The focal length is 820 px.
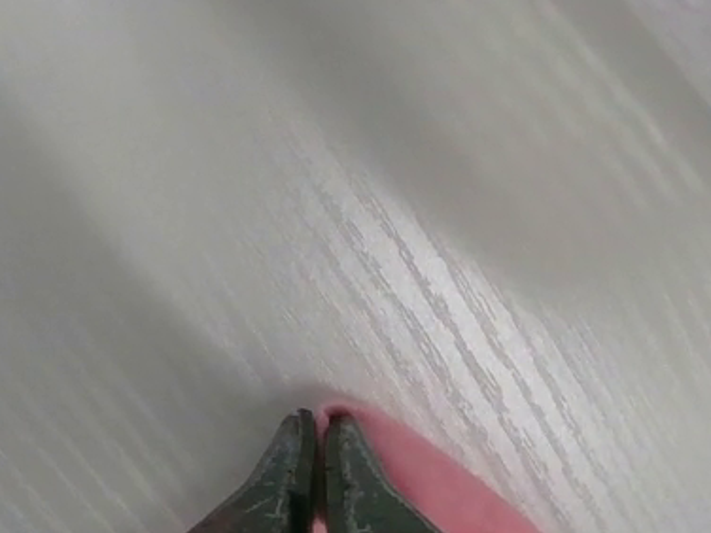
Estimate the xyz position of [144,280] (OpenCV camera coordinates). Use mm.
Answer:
(-37, 3, 143)

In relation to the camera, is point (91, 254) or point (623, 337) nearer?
point (91, 254)

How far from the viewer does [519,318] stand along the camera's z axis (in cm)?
15.7

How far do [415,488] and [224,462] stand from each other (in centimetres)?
3.7

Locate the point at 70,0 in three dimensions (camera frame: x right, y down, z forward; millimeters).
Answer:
(-48, -44, 139)

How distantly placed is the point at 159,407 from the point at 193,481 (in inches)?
0.59

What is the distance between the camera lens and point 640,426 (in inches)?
6.43

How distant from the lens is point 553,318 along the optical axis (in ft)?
0.519

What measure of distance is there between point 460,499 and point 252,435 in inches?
1.68

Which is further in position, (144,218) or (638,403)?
(638,403)

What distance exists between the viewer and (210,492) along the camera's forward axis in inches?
5.79

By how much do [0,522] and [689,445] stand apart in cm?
13.4

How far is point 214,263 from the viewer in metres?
0.145

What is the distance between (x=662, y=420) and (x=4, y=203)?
131 millimetres

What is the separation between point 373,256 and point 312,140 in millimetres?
23

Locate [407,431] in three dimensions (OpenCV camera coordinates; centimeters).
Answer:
(1.0, 3.1, 15.3)

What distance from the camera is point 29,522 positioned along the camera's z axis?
0.141 m

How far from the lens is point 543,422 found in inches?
6.26

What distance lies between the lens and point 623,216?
0.160 m

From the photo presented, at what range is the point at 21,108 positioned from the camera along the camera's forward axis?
138 mm
